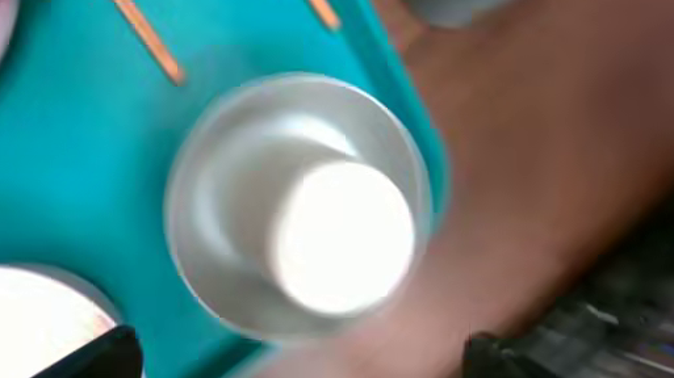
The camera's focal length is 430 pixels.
**Is the arm lined up on the grey bowl at x=225, y=197, give or take 30 millimeters?**
no

**Report the distance the grey bowl at x=225, y=197 lies ahead of the fingertips along the gripper's heading.**
115 millimeters

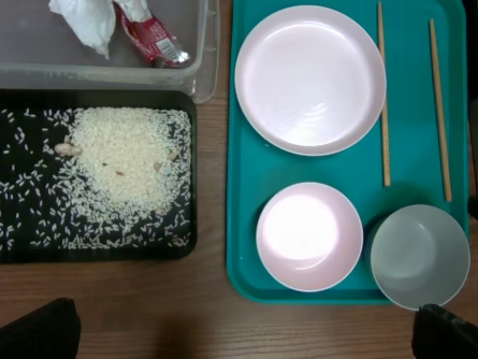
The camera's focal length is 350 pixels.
**Report the distance the rice grains at x=124, y=156 lies ahead of the fingertips along the gripper's heading.**
317 millimeters

